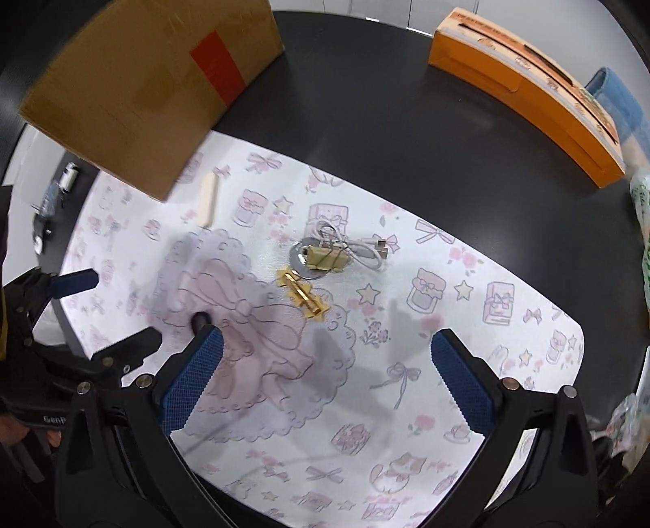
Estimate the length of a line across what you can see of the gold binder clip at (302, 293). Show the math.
True size: about 5.6 cm
Edges: (282, 269), (322, 317)
Size in pixels = sqrt((322 - 282)^2 + (317 - 269)^2) = 62 px
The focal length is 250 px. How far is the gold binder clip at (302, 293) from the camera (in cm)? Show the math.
Distance = focal length * true size / size in pixels = 250 * 5.6 / 62 = 22.6 cm
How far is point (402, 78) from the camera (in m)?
0.25
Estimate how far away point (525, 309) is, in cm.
19.4
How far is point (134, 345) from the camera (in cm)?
10.7
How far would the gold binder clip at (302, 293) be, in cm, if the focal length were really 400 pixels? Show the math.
Distance = focal length * true size / size in pixels = 400 * 5.6 / 62 = 36.1 cm
